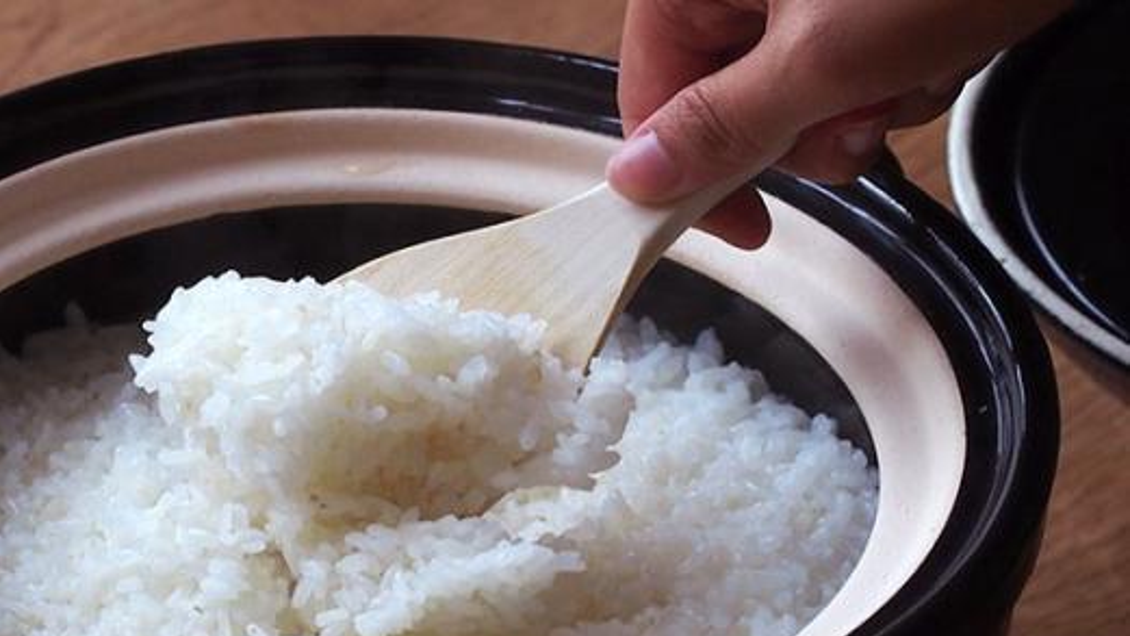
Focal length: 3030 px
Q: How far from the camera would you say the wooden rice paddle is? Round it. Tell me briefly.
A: Approximately 0.62 meters.
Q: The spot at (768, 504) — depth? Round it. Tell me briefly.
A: Approximately 0.64 meters.
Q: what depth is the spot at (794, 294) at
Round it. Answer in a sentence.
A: It's about 0.66 meters away.
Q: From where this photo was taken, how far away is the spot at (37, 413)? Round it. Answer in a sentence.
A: The spot at (37, 413) sits about 0.68 meters away.
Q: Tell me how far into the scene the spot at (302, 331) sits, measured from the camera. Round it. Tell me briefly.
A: 0.59 meters or so.
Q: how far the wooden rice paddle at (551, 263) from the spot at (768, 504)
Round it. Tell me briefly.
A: Roughly 0.07 meters.
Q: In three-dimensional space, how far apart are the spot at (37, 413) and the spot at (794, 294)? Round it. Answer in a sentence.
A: I get 0.17 meters.
